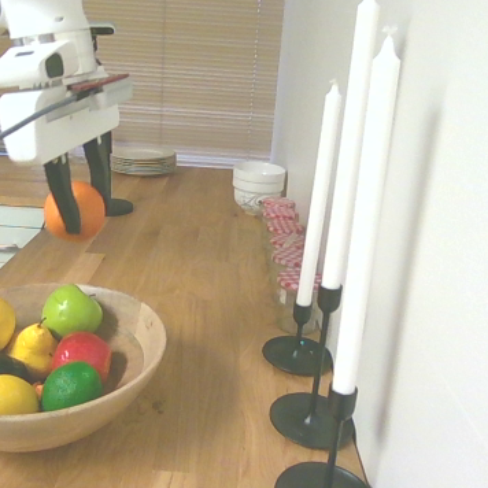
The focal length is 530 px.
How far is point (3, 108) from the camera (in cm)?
53.6
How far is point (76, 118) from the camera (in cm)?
60.8
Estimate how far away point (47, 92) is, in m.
0.544
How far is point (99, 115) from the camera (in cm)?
65.6
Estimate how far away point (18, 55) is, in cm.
54.5
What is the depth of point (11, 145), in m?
0.544
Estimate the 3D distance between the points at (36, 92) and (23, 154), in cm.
6.3
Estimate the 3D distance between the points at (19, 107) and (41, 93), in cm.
2.6
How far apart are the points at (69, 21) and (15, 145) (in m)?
0.144
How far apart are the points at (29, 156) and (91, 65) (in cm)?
12.9
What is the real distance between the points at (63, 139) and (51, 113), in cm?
3.1
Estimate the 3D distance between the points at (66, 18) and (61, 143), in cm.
12.9
